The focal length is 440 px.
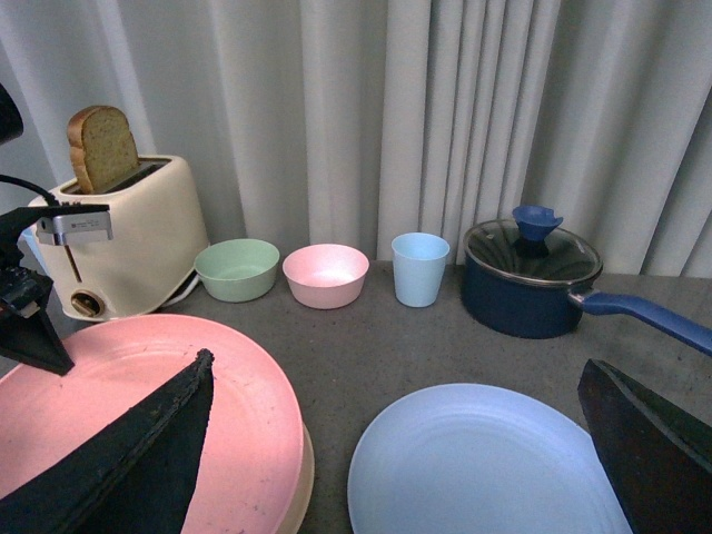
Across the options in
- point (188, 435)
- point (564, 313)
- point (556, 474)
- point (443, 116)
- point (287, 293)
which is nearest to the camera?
point (188, 435)

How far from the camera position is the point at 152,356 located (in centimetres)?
38.5

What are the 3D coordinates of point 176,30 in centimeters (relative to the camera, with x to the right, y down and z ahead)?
(-24.0, -32.2, 58.5)

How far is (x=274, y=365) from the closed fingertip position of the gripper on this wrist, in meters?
0.264

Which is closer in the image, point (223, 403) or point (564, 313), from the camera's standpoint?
point (223, 403)

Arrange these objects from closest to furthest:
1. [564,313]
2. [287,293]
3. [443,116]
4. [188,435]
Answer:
[188,435] → [564,313] → [443,116] → [287,293]

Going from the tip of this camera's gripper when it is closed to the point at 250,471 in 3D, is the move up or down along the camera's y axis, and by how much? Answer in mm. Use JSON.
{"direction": "down", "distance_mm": 129}

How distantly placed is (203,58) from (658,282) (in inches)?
28.78

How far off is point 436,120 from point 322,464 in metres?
0.433

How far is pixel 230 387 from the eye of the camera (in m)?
0.386

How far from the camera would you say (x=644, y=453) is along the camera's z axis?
0.264 ft

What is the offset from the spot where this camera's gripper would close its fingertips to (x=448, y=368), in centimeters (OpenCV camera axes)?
(9.6, 8.5, 39.6)

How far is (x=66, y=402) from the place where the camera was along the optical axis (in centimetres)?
34.2

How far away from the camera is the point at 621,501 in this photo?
88mm

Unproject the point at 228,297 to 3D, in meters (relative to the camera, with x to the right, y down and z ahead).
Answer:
(-0.171, 0.034, 0.594)

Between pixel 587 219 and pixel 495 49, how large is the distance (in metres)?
0.295

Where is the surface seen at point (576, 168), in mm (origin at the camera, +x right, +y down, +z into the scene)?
(304, -143, 607)

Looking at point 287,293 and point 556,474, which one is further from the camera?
point 287,293

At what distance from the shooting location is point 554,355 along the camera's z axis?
20.33 inches

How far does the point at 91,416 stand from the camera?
1.124 ft

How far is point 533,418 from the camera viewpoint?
1.368 ft

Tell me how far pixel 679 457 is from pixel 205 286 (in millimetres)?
588

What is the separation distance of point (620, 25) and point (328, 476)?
1.902 ft

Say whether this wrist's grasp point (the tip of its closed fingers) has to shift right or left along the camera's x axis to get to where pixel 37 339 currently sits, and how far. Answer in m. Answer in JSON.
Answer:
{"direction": "left", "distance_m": 0.240}

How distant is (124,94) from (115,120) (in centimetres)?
7.4

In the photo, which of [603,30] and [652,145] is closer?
[603,30]

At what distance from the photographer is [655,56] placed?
54.3 cm
